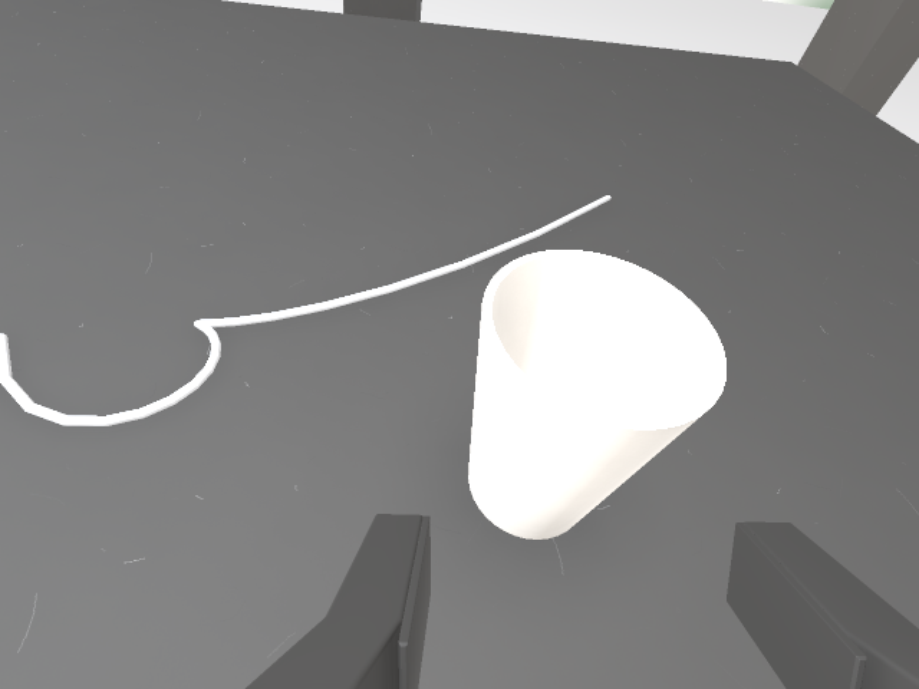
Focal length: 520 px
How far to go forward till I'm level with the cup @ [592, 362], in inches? 4.2 inches forward.
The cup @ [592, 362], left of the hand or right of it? Right for the cup @ [592, 362].
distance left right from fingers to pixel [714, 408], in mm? About 103 millimetres to the right.
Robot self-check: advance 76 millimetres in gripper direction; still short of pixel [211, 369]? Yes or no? Yes.
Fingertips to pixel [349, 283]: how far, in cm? Approximately 22.4 centimetres.
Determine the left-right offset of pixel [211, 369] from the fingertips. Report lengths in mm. For pixel [211, 369]: 142 millimetres to the left.
